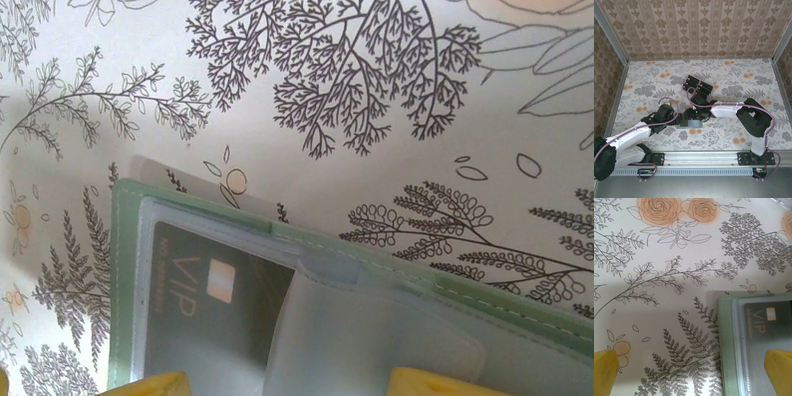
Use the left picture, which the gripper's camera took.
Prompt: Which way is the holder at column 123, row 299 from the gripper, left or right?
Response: It's left for the holder at column 123, row 299.

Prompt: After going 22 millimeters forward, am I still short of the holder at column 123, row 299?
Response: yes

